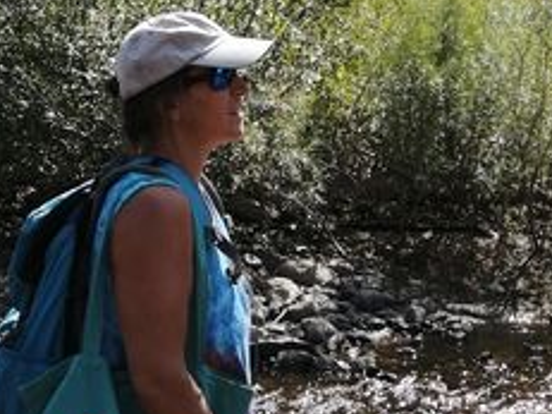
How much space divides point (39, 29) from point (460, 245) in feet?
10.4

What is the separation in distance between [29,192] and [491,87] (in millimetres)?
3245

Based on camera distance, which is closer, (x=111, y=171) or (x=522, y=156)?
(x=111, y=171)

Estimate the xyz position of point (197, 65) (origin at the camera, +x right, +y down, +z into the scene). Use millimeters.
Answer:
(-144, -257, 2475)

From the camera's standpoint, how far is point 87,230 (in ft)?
7.73

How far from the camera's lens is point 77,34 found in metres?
8.56

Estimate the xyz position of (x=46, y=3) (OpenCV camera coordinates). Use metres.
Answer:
(-1.46, -1.29, 8.62)

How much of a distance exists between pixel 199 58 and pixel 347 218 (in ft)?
23.5

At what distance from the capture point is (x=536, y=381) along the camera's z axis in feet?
24.9

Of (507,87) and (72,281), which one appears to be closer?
(72,281)

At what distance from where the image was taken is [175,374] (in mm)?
2283

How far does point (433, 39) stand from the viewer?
934 cm

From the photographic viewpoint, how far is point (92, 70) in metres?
8.52

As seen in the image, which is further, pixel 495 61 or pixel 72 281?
pixel 495 61

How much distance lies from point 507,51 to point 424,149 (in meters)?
0.90

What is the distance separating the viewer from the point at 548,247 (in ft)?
30.6

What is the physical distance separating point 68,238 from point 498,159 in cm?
715

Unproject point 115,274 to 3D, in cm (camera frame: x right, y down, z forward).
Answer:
(-27, 11, 227)

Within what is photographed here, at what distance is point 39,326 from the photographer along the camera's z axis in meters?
2.37

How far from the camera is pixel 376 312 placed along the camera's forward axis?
27.9ft

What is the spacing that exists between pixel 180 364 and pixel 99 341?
143 mm
